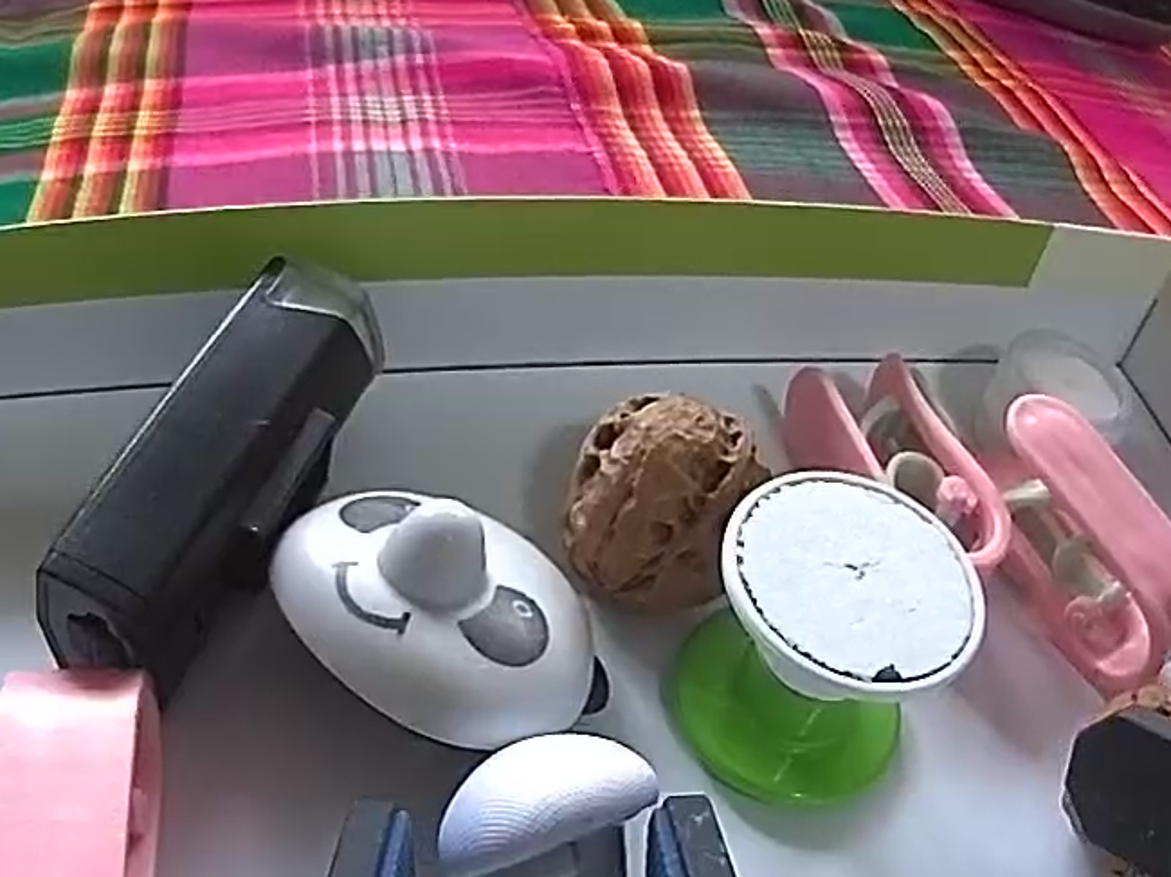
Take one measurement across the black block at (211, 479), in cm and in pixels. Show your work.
True span ~ 2.3 cm
Edges: (141, 426), (282, 532)
Apparent span = sqrt((282 - 141)**2 + (532 - 426)**2) = 176 px
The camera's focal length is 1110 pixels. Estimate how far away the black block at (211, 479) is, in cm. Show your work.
Depth = focal length * true span / apparent span = 1110 * 2.3 / 176 = 14.5 cm
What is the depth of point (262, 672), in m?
0.148
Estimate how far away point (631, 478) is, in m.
0.149
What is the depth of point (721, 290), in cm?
18.6
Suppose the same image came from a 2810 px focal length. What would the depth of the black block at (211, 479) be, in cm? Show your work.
Depth = focal length * true span / apparent span = 2810 * 2.3 / 176 = 36.7 cm
